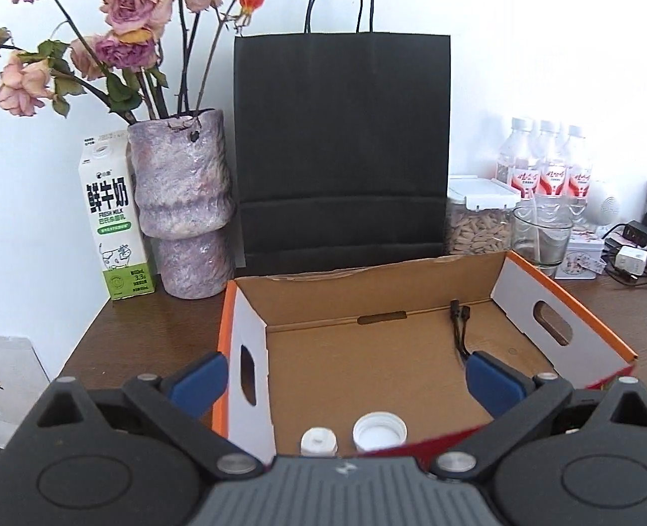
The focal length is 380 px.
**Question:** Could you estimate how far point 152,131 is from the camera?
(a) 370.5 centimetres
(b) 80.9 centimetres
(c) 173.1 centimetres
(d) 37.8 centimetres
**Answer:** (d) 37.8 centimetres

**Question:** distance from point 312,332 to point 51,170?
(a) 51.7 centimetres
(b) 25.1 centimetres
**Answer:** (a) 51.7 centimetres

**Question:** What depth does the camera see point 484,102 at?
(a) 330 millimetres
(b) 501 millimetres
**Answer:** (b) 501 millimetres

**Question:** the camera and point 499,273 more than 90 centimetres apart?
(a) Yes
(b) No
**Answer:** (b) No

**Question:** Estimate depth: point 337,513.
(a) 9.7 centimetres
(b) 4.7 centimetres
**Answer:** (b) 4.7 centimetres

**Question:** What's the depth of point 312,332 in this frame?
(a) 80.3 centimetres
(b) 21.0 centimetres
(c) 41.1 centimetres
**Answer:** (c) 41.1 centimetres

